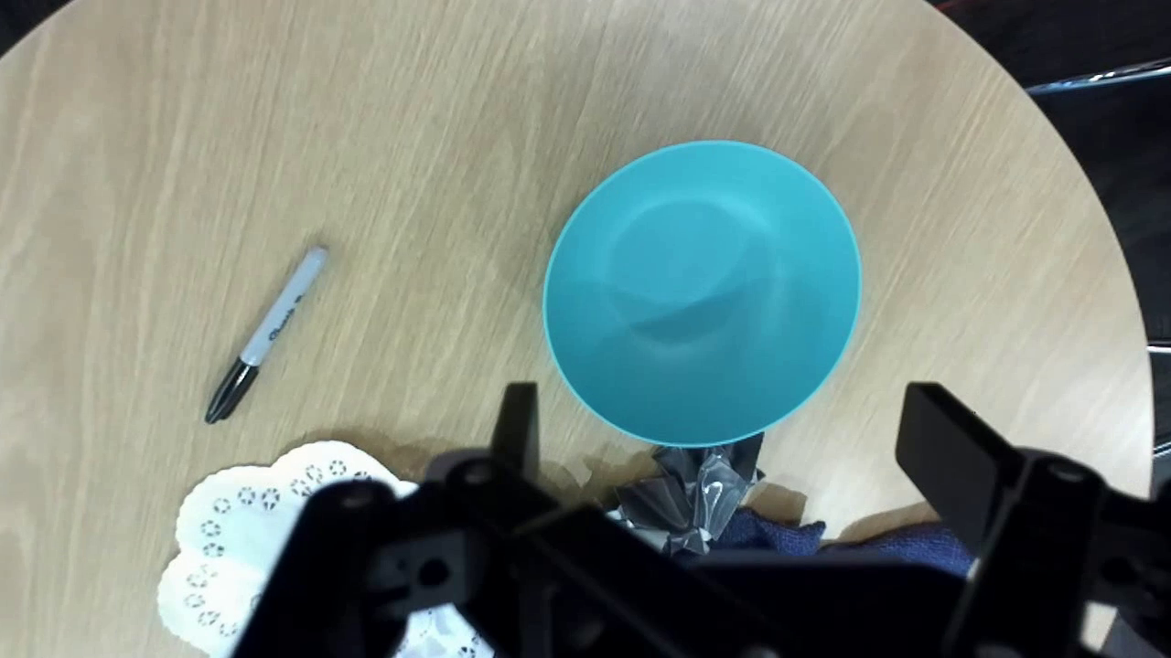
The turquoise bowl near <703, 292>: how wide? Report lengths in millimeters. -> 178 millimeters
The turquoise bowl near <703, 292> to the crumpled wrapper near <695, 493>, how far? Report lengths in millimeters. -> 136 millimeters
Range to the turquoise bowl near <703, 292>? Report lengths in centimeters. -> 43.4 centimeters
